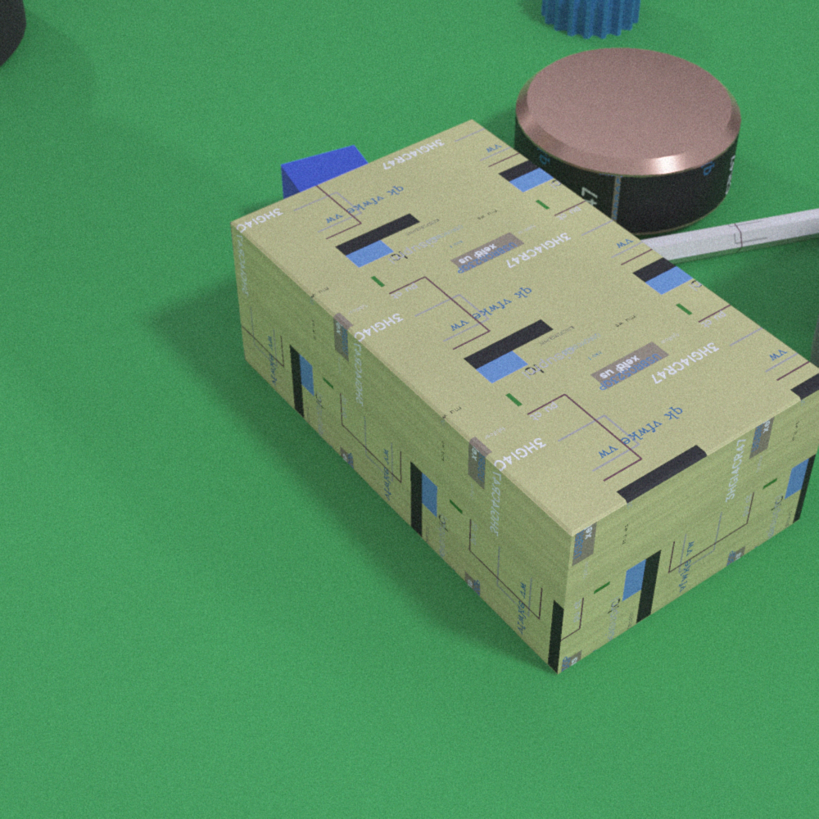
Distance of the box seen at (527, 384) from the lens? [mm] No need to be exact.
426
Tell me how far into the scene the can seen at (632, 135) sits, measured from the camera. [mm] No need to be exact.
559
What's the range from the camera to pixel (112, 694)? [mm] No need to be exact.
424
